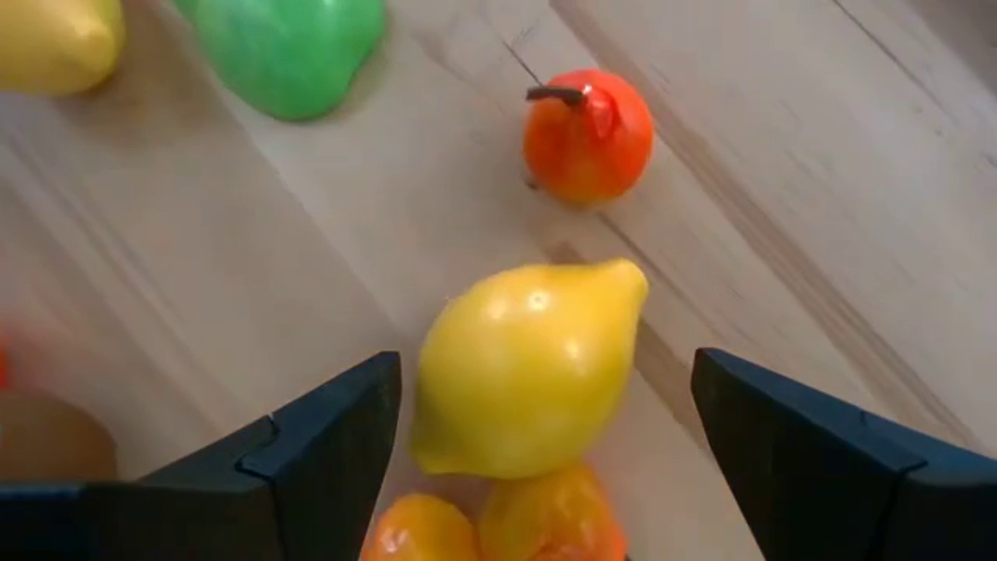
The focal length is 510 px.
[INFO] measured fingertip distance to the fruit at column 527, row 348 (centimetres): 1.5
